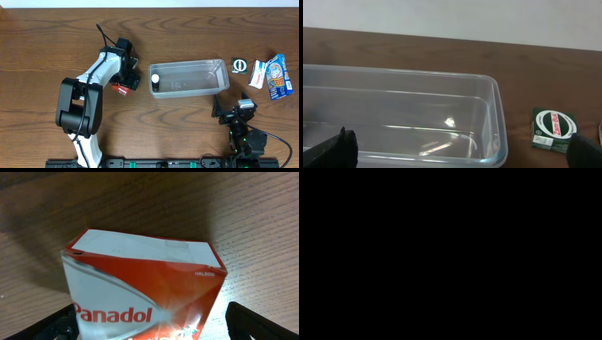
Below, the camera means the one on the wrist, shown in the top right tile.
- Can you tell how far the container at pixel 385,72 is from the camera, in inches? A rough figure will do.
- about 11 in
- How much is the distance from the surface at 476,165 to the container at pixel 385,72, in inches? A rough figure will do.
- about 6 in
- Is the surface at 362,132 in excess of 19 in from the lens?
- nope
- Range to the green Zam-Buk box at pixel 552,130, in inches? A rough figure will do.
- about 11 in
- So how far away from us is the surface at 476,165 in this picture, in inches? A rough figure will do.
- about 7 in
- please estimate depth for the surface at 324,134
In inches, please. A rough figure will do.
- about 12 in
